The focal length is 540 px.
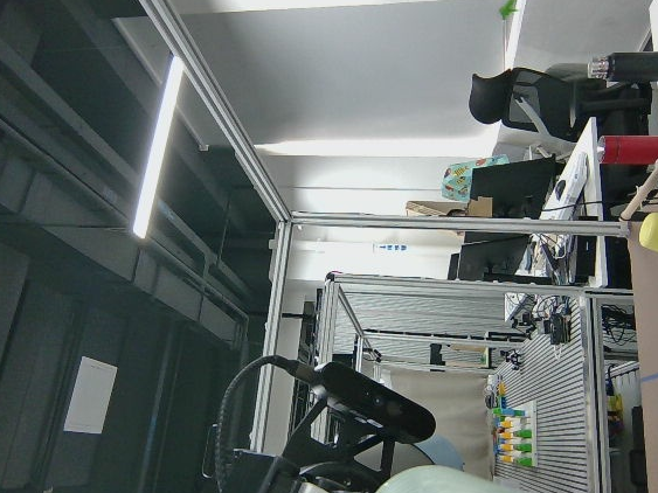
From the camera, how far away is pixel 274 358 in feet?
1.256

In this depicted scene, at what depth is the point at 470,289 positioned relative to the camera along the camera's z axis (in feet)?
7.214

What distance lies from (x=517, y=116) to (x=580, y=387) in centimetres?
179.3

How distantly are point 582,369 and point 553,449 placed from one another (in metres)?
0.544

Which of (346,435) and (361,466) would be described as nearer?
(361,466)

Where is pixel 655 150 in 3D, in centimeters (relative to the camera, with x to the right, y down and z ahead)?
(73.4, -21.7, 122.0)

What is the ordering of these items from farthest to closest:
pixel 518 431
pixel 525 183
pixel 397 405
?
pixel 518 431
pixel 525 183
pixel 397 405

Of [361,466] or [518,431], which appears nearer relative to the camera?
[361,466]

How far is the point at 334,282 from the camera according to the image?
7.002 ft

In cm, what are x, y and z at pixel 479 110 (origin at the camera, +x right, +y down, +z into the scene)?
(85.7, -77.4, 308.5)

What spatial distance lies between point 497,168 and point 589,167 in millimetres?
361

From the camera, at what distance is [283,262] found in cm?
156.3

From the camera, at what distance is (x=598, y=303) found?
192.5cm

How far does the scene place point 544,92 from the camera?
2.862 meters

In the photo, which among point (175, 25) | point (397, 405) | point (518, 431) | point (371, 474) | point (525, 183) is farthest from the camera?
point (518, 431)

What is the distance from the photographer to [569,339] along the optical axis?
2.045m

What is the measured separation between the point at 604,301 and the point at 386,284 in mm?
807

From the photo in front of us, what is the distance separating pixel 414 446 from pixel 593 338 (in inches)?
66.90

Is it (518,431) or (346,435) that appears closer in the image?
(346,435)

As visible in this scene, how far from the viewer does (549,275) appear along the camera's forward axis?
2572 millimetres

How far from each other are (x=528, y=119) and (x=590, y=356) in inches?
68.48

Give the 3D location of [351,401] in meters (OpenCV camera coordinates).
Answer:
(0.015, 0.103, 0.357)

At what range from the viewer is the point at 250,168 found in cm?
121.0
